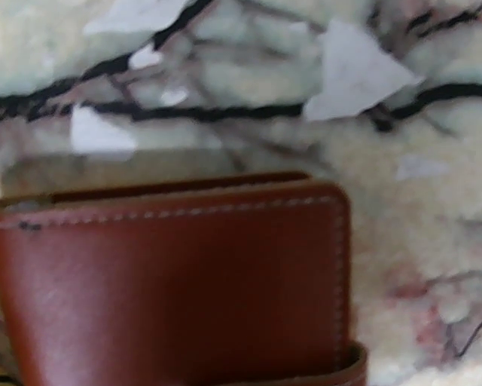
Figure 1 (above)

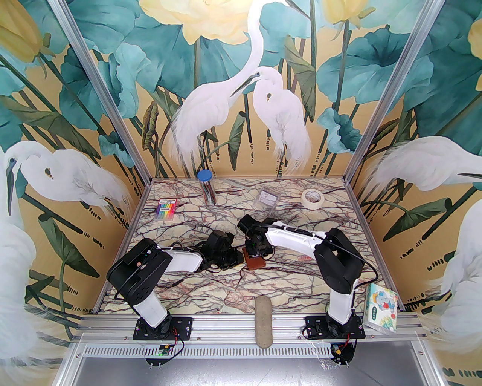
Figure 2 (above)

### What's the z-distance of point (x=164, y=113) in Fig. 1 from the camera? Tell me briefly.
Estimated at 10.4 centimeters.

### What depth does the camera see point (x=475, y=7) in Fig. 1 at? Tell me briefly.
I'd estimate 9.7 centimeters.

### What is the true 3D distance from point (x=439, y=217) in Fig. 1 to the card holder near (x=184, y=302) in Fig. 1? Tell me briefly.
Best guess: 6.0 centimeters.

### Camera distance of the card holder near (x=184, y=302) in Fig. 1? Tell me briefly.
Roughly 9.9 centimeters.

